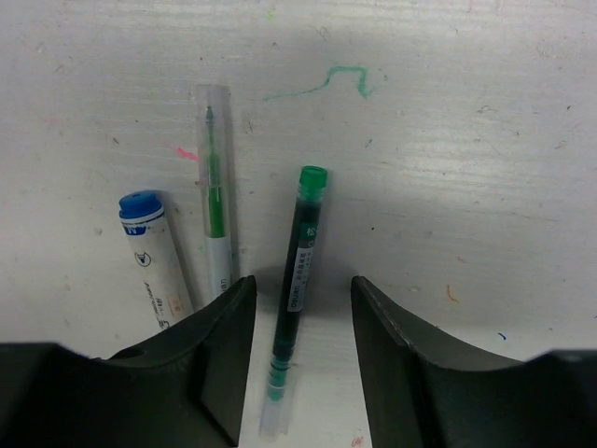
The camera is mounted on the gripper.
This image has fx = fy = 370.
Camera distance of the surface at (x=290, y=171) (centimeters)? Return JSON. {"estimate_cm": 13.0}
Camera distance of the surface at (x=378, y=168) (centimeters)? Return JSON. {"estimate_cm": 12.8}
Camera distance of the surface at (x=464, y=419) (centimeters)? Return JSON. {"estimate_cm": 5.1}
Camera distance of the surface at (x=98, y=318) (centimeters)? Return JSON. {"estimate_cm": 16.6}
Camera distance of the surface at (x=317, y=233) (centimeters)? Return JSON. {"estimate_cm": 14.0}
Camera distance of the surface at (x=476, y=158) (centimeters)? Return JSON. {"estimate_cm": 12.4}
